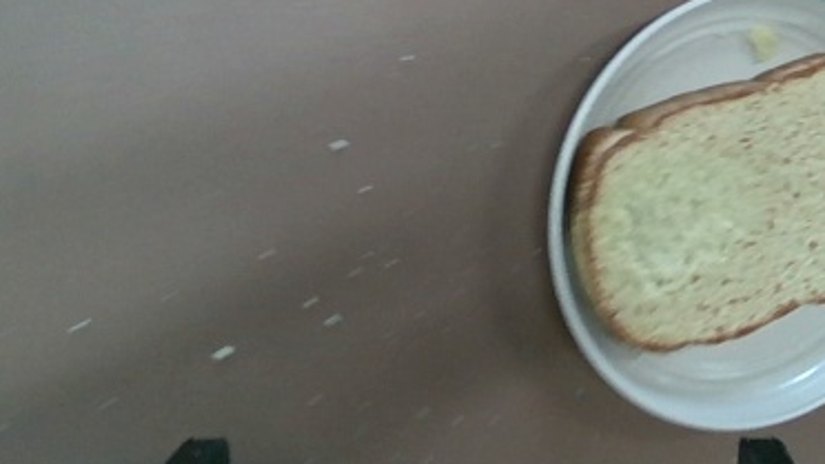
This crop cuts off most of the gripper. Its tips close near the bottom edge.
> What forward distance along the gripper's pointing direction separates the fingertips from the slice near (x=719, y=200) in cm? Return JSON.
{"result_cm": 21.2}
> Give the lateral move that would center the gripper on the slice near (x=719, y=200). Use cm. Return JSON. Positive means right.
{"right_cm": 8.7}
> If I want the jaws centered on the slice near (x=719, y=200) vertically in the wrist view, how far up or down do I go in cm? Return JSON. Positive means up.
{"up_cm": 1.4}
